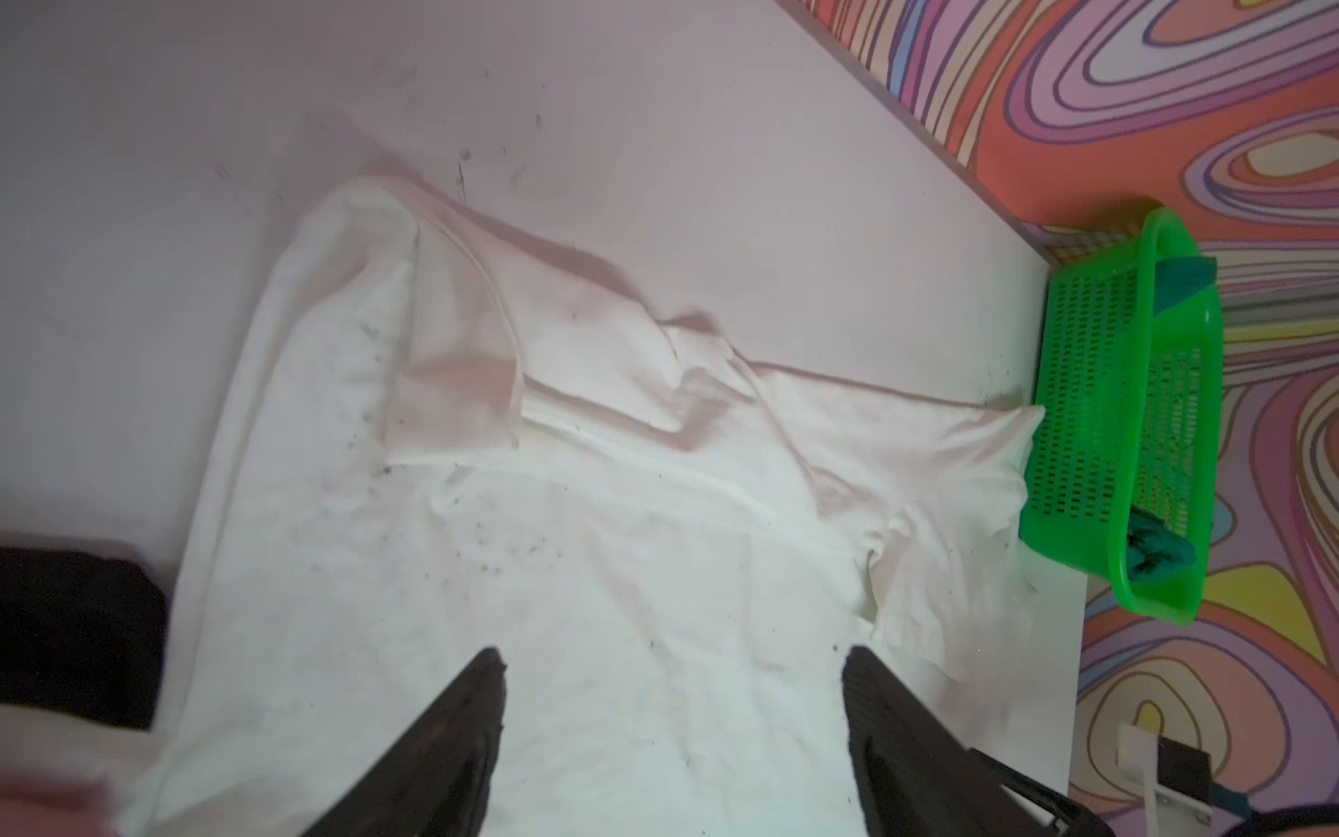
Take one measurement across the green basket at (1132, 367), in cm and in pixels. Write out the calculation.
True span ≈ 32.6 cm
Edge pixels: (1109, 579), (1152, 213)
Apparent span = √((1152 - 1109)² + (579 - 213)²) = 369 px
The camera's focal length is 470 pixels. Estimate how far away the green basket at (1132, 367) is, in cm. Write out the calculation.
Distance = focal length × true span / apparent span = 470 × 32.6 / 369 = 41.5 cm
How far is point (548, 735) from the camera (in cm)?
24.6
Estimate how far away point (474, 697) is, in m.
0.08
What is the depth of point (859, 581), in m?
0.37
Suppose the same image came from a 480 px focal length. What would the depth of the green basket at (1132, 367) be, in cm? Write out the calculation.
Distance = focal length × true span / apparent span = 480 × 32.6 / 369 = 42.4 cm
